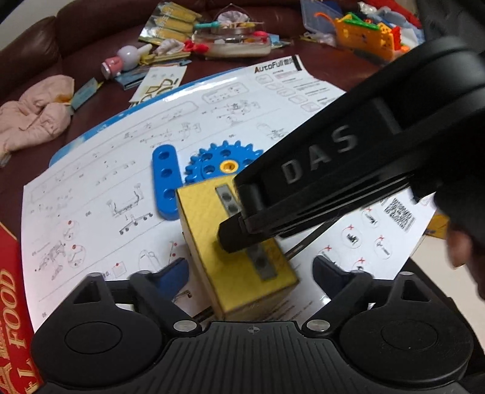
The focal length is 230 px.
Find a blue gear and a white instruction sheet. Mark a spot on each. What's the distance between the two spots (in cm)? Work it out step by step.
Blue gear: pixel (204, 166), depth: about 31.2 cm
White instruction sheet: pixel (90, 215), depth: about 27.7 cm
Gap in the image plane: about 18.9 cm
Depth gap = 31.2 - 27.7 = 3.5 cm
Total distance = sqrt(gap in the image plane^2 + depth gap^2) = sqrt(18.9^2 + 3.5^2) = 19.2 cm
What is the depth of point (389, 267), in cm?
24.1
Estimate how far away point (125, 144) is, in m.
0.366
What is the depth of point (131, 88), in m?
0.558
